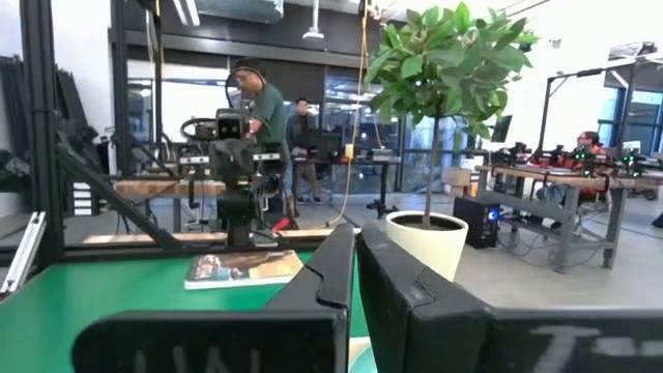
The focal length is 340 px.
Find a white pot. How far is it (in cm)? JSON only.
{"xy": [433, 245], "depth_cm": 53.6}
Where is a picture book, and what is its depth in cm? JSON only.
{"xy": [233, 269], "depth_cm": 70.1}
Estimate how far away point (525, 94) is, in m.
4.223
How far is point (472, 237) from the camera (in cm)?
362.7
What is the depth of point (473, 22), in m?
0.441
